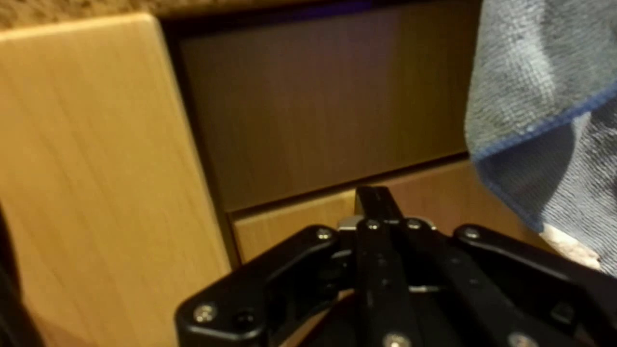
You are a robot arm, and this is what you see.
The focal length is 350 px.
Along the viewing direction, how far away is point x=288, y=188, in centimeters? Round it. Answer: Approximately 18 cm
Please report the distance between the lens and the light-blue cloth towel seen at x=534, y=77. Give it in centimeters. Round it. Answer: Approximately 13 cm
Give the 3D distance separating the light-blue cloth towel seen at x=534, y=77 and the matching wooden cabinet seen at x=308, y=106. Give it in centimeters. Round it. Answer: Approximately 9 cm
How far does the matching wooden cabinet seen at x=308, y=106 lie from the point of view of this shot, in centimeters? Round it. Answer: Approximately 16 cm
